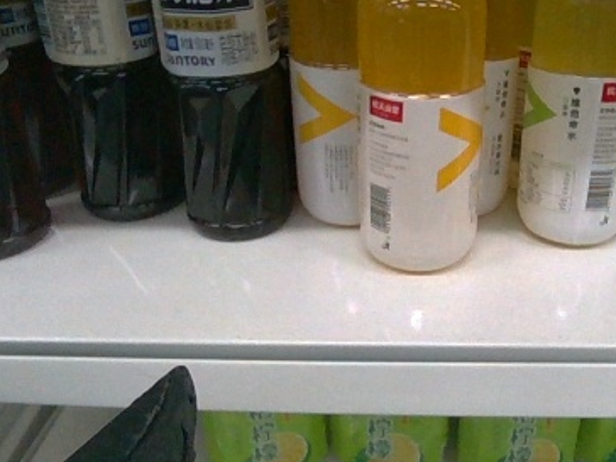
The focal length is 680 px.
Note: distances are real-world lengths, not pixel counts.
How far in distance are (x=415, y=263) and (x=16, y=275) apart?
221 millimetres

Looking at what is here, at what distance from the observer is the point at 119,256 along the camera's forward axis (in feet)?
1.352

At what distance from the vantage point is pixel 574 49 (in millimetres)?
331

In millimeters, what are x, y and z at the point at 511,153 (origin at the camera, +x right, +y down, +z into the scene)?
(126, -48, 404)

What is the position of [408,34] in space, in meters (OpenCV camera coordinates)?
(0.047, -0.091, 0.311)

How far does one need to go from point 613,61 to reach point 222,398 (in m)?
0.260

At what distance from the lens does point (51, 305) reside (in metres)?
0.376

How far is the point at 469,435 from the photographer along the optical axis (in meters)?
0.512

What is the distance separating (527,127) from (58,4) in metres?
0.261

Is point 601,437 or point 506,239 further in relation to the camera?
point 601,437

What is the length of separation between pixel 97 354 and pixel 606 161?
0.283 m

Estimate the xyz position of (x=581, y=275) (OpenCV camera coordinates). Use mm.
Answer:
(153, 25, 361)

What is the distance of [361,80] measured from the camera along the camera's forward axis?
0.337 m

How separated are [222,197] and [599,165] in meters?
0.214

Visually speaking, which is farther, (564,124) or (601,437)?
(601,437)

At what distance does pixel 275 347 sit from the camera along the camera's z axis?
33.5 cm

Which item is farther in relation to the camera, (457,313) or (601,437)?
(601,437)

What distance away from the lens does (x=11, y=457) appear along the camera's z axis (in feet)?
2.136

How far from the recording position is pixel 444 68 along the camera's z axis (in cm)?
31.4

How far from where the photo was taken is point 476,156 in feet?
1.130

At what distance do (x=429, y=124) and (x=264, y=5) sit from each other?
0.112m
